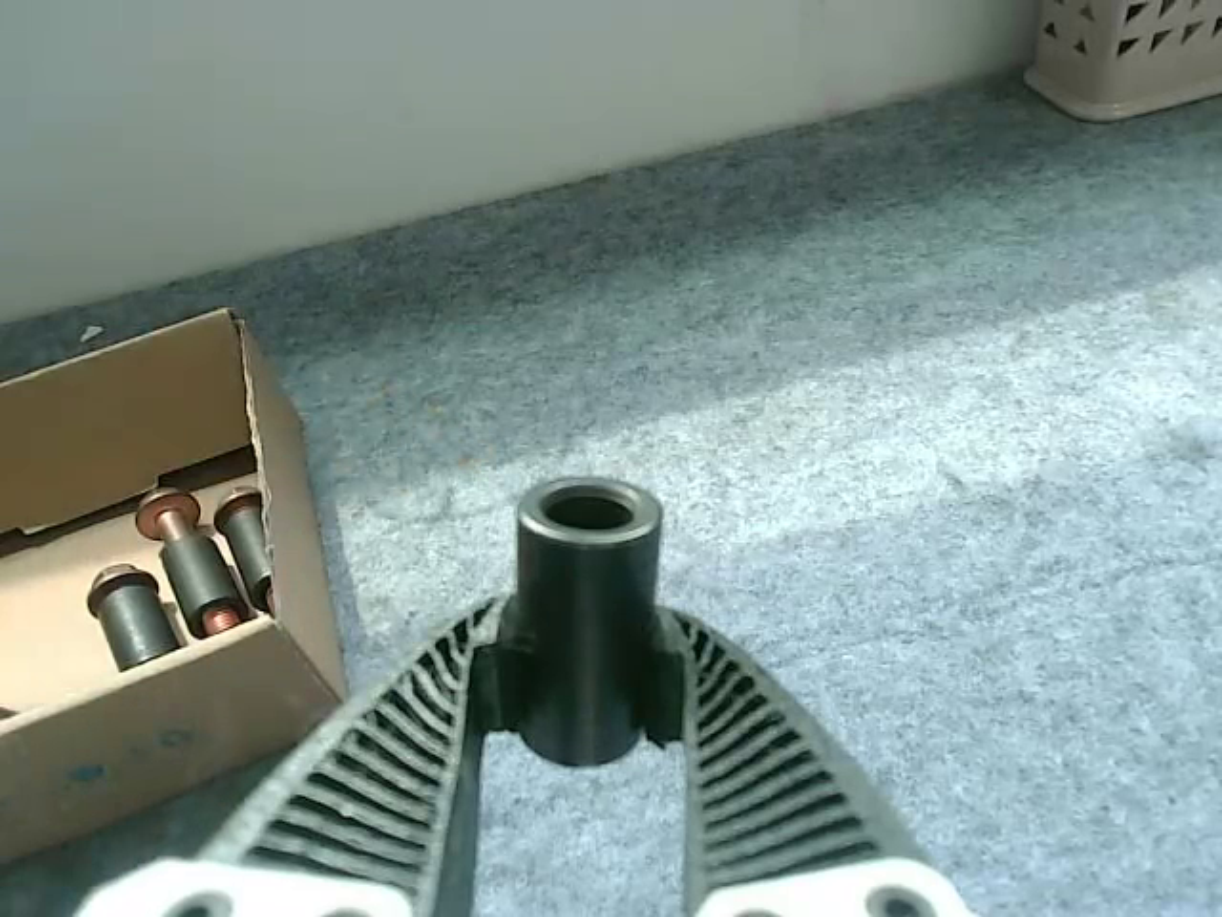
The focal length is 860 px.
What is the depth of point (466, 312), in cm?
38.6
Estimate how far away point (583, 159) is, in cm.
45.1
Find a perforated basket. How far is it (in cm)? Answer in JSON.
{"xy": [1137, 46], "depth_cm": 39.9}
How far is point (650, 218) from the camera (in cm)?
41.9
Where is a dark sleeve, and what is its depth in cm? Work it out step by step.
Pixel: (587, 612)
Opposite edges: (583, 478), (583, 767)
Apparent size = 767 − 478 = 289 px
Real size ≈ 4.0 cm
Depth = focal length × real size / apparent size = 860 × 4.0 / 289 = 11.9 cm
